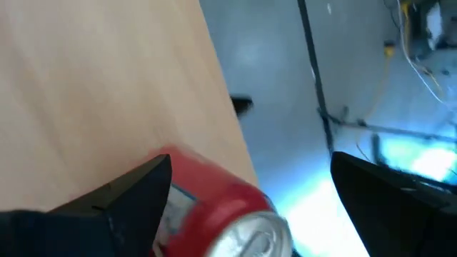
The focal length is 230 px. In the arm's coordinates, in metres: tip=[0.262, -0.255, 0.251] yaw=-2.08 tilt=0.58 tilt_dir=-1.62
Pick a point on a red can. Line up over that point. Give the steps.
Red can: at (213, 207)
Going straight down, the gripper lands at: (177, 136)
Error right in the image: about -0.013 m (measured parallel to the ground, though from here the point appears right of the landing spot)
Error up in the image: about -0.021 m
Image right, in the arm's axes = (cos(yaw), sin(yaw)) = (cos(-2.08), sin(-2.08)) = (-0.487, -0.873)
Image up, in the arm's axes = (-sin(yaw), cos(yaw)) = (0.873, -0.487)
Move = error right * image right + error up * image up = -0.013 * (-0.487, -0.873) + (-0.021) * (0.873, -0.487) = (-0.012, 0.022) m
Goal = tip + move = (0.262, -0.255) + (-0.012, 0.022) = (0.250, -0.233) m
Length of the move = sqrt((-0.012)^2 + 0.022^2) = 0.025 m
Lined up before moving (within 0.02 m)? 0.025 >= 0.02, so no
